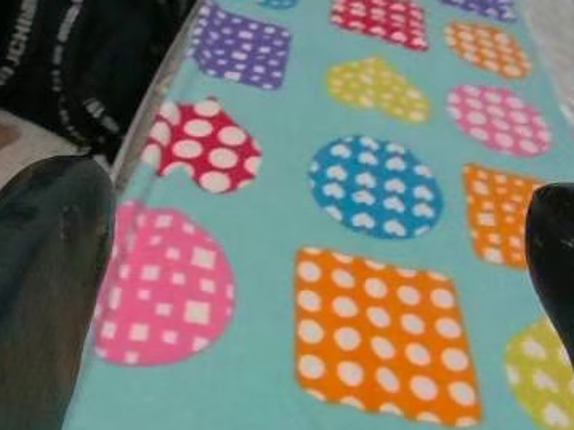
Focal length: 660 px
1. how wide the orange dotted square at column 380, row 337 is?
About 13.5 cm.
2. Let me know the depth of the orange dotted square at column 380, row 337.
About 48.4 cm.
